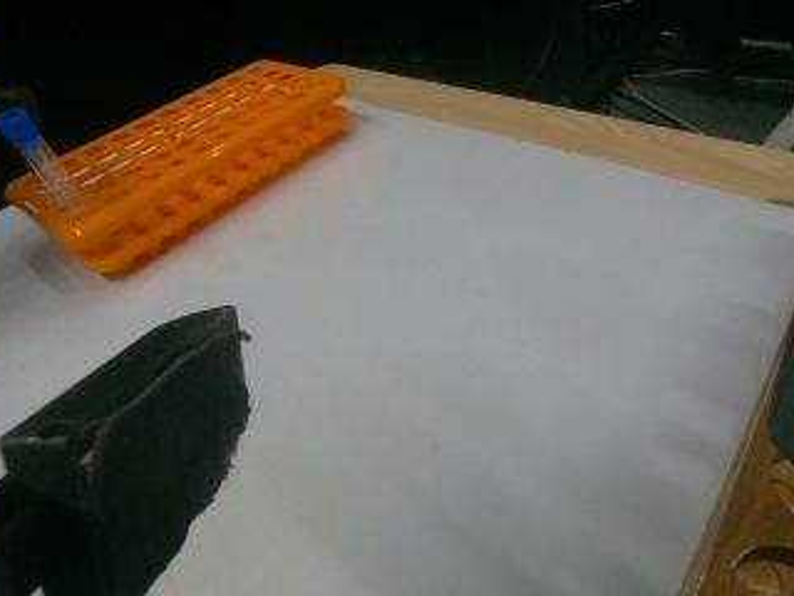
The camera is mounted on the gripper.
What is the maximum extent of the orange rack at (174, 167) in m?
0.235 m

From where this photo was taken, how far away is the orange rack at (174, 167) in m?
0.378 m

